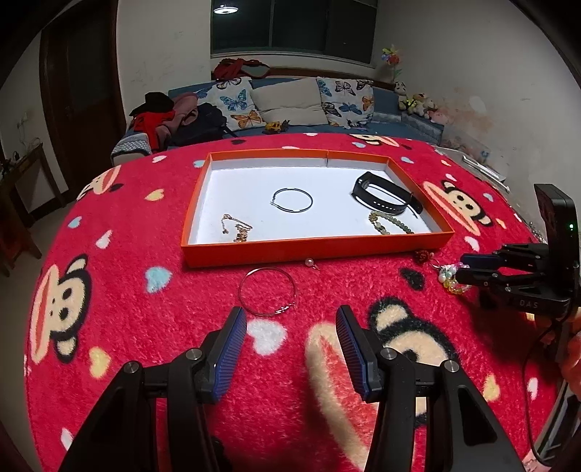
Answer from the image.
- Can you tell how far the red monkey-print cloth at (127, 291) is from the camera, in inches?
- 6.9 in
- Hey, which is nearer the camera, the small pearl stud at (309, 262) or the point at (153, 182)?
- the small pearl stud at (309, 262)
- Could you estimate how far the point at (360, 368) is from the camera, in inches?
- 3.0 in
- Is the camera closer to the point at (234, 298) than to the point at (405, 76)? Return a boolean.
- true
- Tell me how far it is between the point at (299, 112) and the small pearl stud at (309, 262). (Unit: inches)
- 66.5 in
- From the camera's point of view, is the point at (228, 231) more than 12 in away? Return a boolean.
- false
